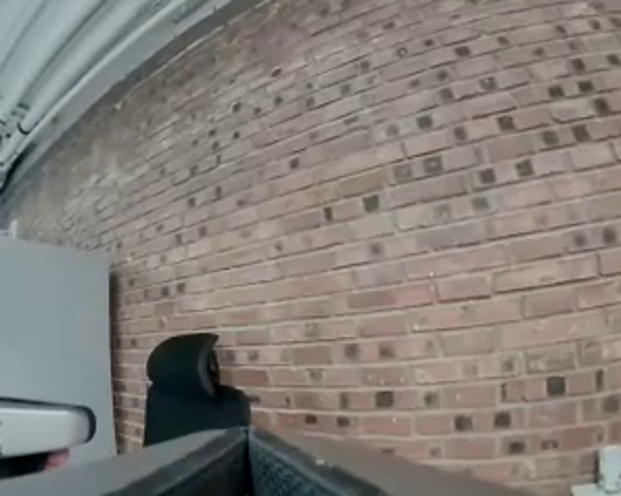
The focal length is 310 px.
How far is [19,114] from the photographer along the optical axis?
143.2 centimetres

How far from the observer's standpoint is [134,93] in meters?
1.328

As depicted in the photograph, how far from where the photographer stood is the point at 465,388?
2.079 feet

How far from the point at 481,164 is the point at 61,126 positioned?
2.352m

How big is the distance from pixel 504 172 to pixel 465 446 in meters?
0.608

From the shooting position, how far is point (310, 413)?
29.33 inches

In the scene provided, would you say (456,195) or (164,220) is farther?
(164,220)

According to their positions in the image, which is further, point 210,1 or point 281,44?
point 210,1

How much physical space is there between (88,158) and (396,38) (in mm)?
1530

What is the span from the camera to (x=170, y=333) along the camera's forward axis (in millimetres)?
964

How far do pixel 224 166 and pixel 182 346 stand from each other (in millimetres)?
585

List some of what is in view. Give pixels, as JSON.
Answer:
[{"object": "white cup", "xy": [613, 465]}]

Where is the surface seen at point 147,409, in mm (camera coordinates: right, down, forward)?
(-522, 530, 862)

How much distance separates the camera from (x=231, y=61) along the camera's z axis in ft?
3.557

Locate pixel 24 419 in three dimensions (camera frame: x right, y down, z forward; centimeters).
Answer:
(-15.1, 9.2, 11.2)

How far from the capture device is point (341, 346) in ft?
2.470

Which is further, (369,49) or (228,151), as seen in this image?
(228,151)

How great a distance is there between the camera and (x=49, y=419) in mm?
121
